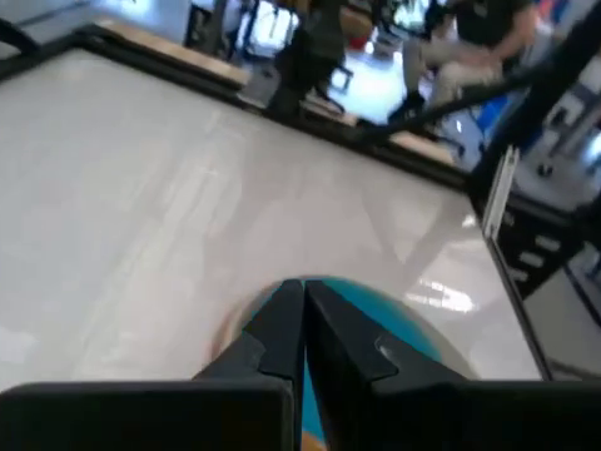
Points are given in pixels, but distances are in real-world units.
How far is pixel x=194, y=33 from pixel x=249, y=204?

Approximately 248.0 cm.

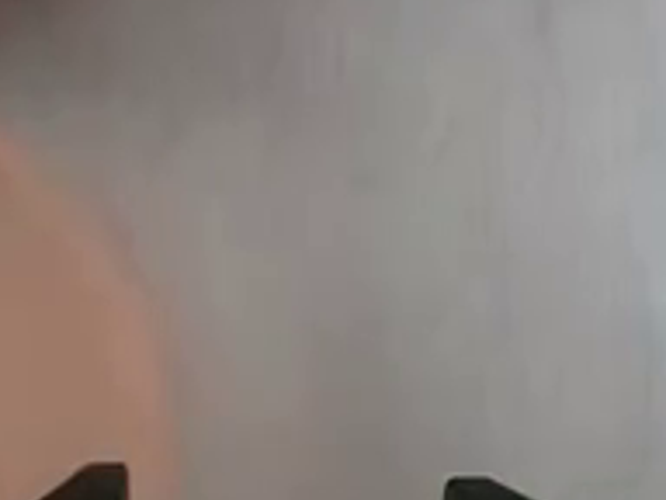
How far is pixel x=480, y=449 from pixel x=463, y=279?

Approximately 4.3 cm.

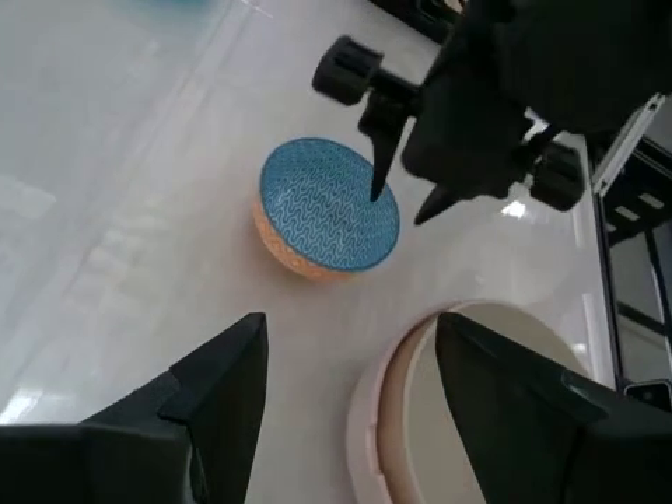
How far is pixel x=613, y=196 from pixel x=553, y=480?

Approximately 96.5 cm.

